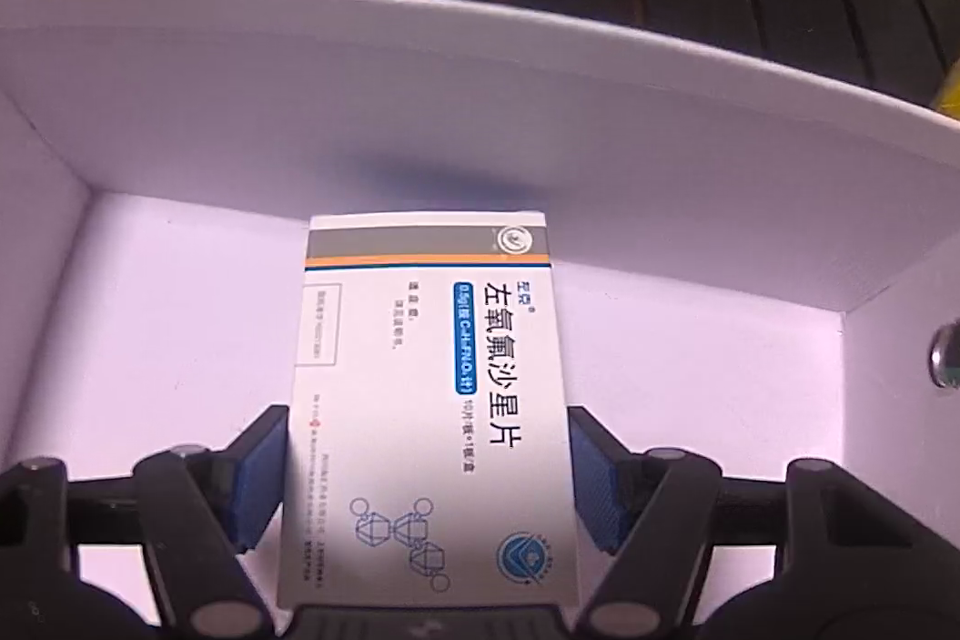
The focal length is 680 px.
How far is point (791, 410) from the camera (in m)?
0.202
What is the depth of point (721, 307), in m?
0.215
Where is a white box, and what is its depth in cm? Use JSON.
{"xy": [524, 39], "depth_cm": 12.8}
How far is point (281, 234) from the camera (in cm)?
22.5
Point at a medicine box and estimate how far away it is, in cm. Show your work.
Pixel: (433, 403)
Edge pixels: (290, 408), (566, 409)
Apparent span = √((566 − 290)² + (409 − 408)²) = 276 px
Actual span ≈ 5.5 cm
Depth = focal length × actual span ÷ apparent span = 680 × 5.5 ÷ 276 = 13.6 cm
